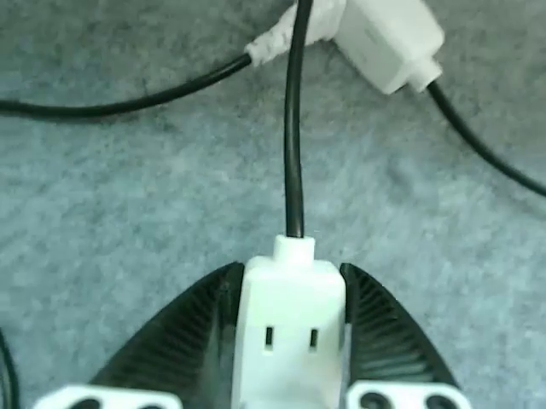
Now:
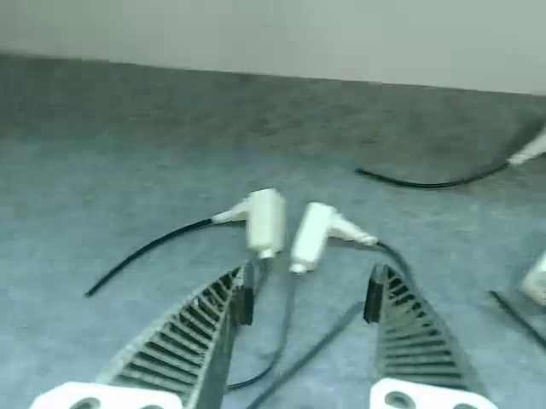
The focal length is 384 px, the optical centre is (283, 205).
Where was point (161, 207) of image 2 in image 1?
out of view
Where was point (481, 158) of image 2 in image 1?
[124, 61]
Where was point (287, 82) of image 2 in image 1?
out of view
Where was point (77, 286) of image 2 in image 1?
out of view
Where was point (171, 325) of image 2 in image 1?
on the gripper
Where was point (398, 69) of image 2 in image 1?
out of view
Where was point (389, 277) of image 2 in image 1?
on the gripper
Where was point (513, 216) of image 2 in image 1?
[175, 188]
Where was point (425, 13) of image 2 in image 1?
out of view
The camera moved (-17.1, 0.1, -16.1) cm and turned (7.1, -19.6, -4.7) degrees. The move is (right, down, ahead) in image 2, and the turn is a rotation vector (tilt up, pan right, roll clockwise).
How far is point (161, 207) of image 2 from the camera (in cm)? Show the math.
In image 1: out of view, so can't triangulate
Depth by eye ~ 37.0 cm
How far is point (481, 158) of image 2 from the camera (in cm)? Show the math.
In image 1: (124, 61)
Lens distortion: small
Corrected for the turn = (124, 61) rotated by (-7.1, 19.6, 4.7) degrees = (276, 115)
Parallax in x = 276 - 481 = -205 px
Pixels from centre = 276 - 283 = -7 px
Depth = (focal length * move right - pixels from centre * move ahead) / parallax = (384 * (-17.1) - (-7) * (-16.1)) / (-205) = (-6566.4 - 112.7) / (-205) = -6679.1 / (-205) = 32.6 cm
